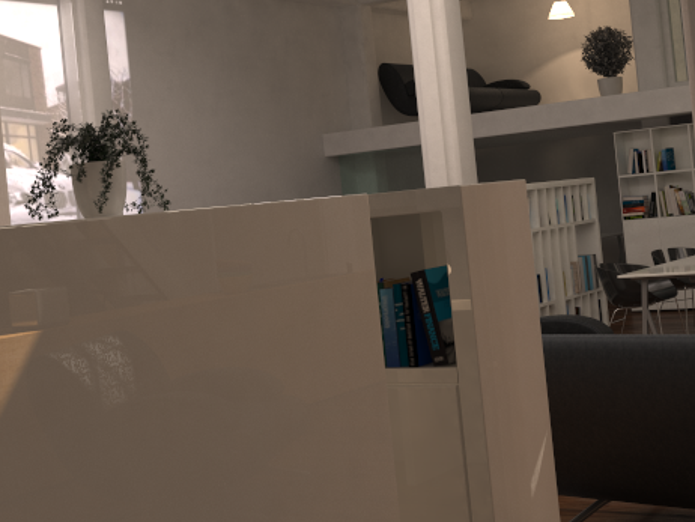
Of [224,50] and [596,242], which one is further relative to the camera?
[224,50]

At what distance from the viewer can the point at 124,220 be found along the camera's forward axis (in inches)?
126

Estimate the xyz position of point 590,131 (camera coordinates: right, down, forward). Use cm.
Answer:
(380, -203, 2102)

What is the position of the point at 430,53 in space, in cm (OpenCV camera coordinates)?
(82, -205, 1312)

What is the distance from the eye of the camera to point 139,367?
127 inches

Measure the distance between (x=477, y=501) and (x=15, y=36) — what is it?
38.5 ft

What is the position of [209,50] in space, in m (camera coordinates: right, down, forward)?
(-1.90, -2.90, 18.20)

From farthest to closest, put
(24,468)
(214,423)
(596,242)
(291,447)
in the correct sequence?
(596,242) > (291,447) > (214,423) > (24,468)

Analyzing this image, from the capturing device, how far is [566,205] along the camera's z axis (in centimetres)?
1517

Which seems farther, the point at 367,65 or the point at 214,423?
the point at 367,65

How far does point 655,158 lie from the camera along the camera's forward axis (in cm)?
1820

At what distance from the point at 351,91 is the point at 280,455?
58.3 ft

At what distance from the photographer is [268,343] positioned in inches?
145

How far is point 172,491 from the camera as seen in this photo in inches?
130

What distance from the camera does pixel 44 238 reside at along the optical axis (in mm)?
2981

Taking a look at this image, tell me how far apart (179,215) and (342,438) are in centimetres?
95

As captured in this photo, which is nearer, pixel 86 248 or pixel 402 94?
pixel 86 248

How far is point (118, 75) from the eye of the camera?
54.4 ft

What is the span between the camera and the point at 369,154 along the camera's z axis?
20.5m

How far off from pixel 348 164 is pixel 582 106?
4.12 metres

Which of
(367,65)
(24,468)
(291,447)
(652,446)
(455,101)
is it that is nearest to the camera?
(24,468)

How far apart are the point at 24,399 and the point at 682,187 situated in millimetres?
16371

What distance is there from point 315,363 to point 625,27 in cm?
1997
